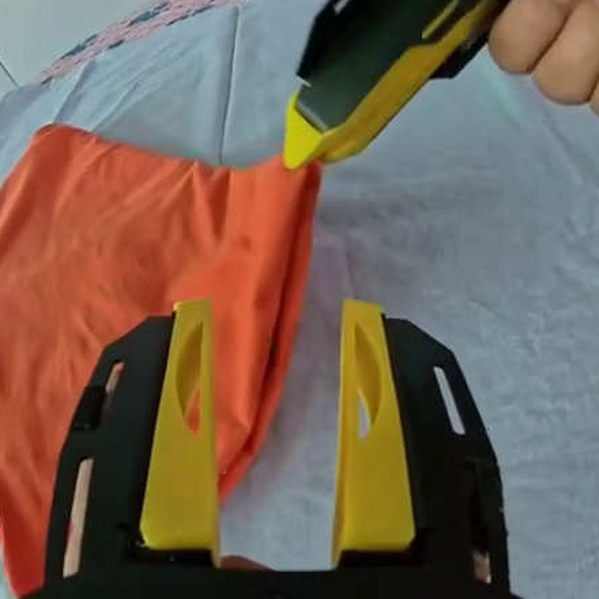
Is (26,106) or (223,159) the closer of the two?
(223,159)

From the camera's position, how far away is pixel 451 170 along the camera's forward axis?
33.8cm

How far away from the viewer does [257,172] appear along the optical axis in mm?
368

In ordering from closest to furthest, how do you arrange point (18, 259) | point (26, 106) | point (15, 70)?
point (18, 259), point (26, 106), point (15, 70)

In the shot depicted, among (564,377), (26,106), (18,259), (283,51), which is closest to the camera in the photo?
(564,377)

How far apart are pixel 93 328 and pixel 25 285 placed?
0.464ft

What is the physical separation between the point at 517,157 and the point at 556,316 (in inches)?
6.70

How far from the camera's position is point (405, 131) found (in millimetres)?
375

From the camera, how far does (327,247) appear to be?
12.86 inches

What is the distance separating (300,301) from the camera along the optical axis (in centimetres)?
29.0

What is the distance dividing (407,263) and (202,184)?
0.700 ft

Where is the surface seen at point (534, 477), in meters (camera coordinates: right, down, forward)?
(0.154, 0.113, 0.208)

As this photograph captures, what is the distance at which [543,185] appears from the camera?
12.14 inches

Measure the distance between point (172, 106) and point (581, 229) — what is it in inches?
20.91

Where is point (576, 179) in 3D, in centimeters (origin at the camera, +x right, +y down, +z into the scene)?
(26.6, -11.5, 30.5)

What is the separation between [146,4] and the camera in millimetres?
889

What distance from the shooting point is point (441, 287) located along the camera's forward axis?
286mm

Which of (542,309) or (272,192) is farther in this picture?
(272,192)

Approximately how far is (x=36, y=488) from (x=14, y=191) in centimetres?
41.1

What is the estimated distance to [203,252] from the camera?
0.334 m

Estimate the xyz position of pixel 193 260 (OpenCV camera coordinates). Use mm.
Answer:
(-93, -35, 331)

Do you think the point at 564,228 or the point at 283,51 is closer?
the point at 564,228

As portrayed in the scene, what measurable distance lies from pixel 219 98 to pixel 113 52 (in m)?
0.475
